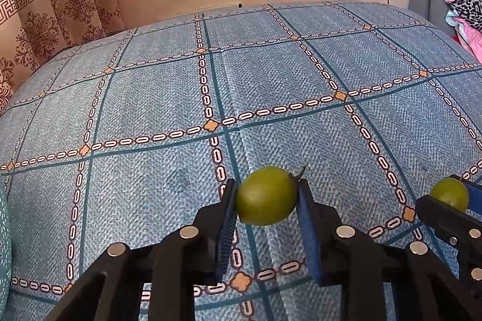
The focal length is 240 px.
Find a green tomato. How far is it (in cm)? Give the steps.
Pixel: (268, 194)
Edges: (266, 225), (267, 166)
Size in pixels = sqrt((267 - 266)**2 + (225 - 166)**2) = 59 px
Physical size ~ 2.8 cm
Distance from the camera = focal length * physical size / size in pixels = 240 * 2.8 / 59 = 11.4 cm
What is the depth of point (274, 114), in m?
0.22
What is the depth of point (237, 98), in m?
0.23
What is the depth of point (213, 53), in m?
0.29
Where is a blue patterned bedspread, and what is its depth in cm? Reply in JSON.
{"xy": [128, 133], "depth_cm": 19.8}
